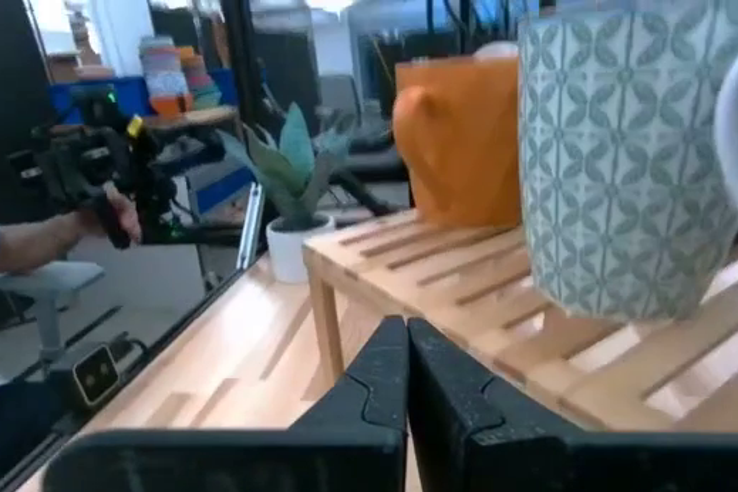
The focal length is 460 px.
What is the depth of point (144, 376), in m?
0.489
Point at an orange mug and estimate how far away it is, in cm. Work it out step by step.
Pixel: (457, 101)
Edge pixels: (454, 59), (458, 226)
Apparent size = √((458 - 454)² + (226 - 59)²) = 167 px
Physical size ≈ 10.1 cm
Depth = focal length × physical size / apparent size = 460 × 10.1 / 167 = 27.8 cm
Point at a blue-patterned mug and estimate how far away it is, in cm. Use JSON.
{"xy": [630, 214], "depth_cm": 15.1}
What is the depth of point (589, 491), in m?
0.035
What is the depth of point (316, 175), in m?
0.649
